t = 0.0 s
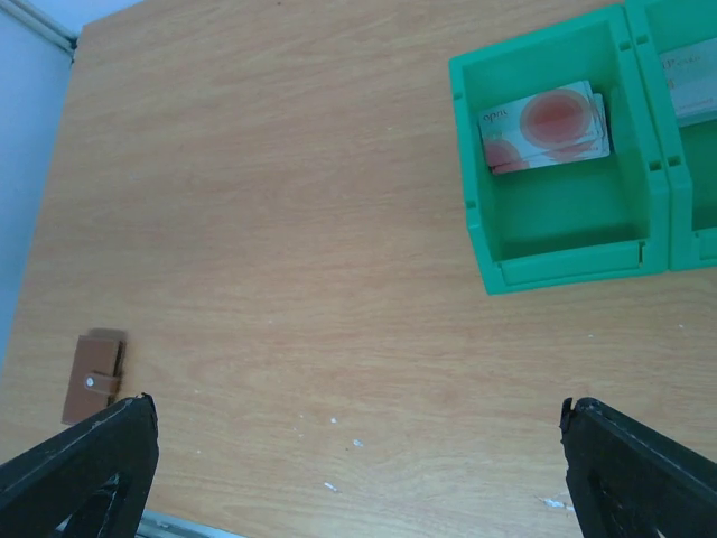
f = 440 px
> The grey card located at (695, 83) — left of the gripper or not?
no
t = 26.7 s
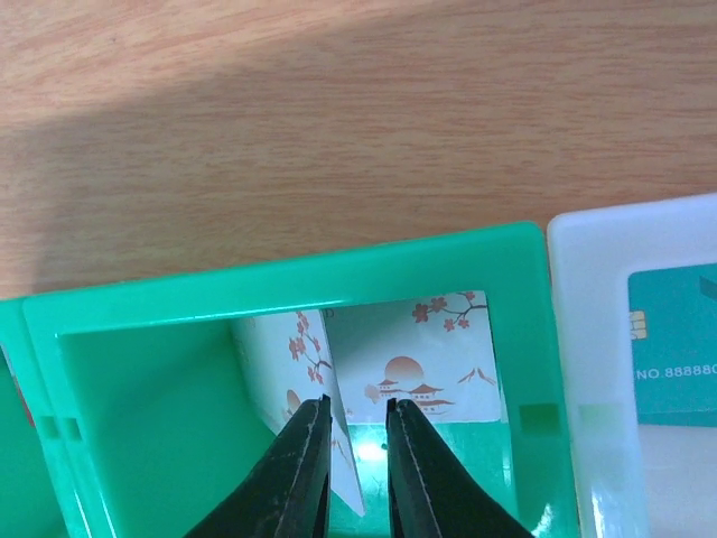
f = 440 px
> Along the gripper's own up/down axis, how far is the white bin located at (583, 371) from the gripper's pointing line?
Approximately 0.025 meters up.
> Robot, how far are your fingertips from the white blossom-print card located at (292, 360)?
I estimate 0.051 meters.
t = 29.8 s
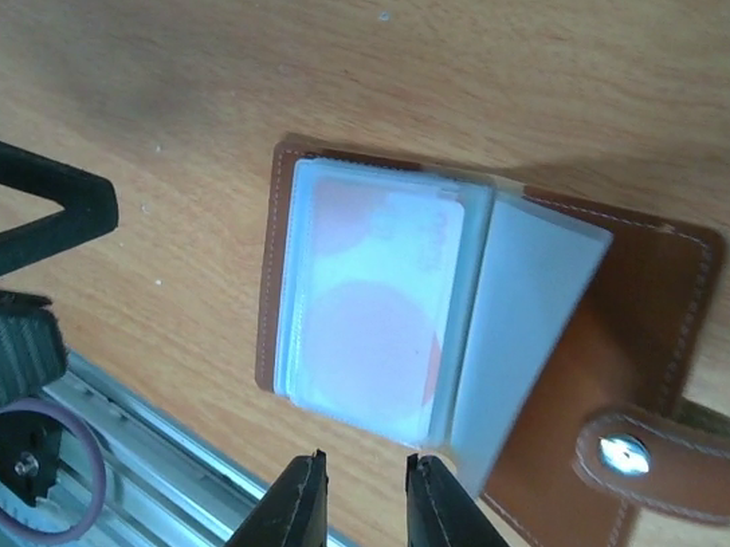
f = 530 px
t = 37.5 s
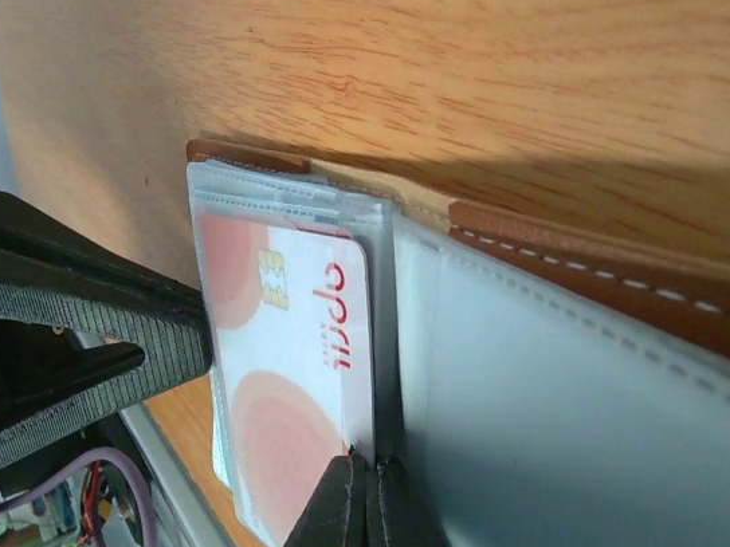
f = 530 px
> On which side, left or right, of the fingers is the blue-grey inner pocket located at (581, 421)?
Right, I think.
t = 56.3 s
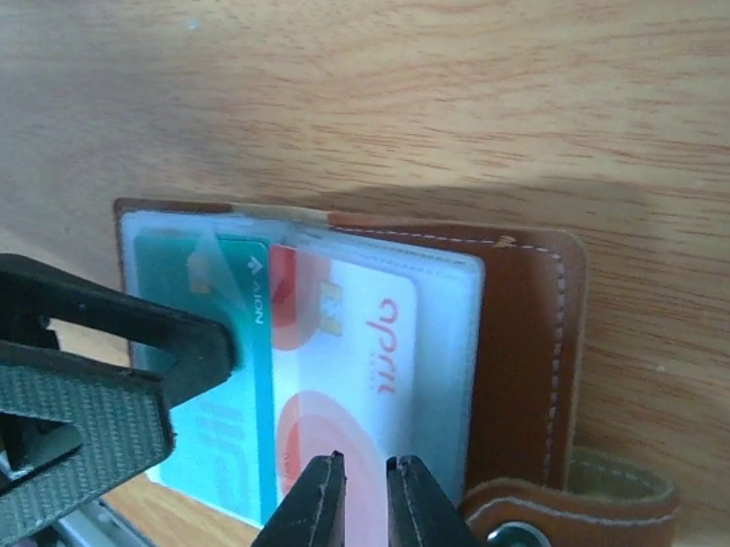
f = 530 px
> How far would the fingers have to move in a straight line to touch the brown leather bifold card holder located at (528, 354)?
roughly 0.037 meters
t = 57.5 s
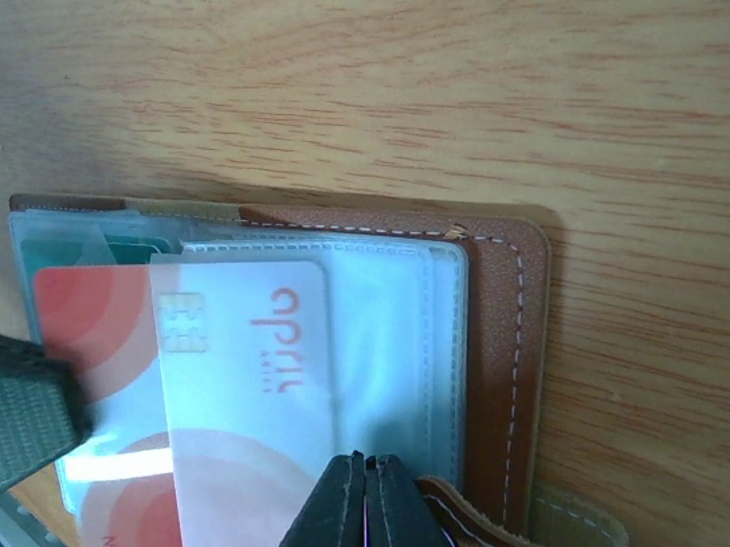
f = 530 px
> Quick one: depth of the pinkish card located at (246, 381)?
Around 0.094 meters.
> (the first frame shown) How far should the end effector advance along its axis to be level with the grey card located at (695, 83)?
That'd be 0.276 meters.
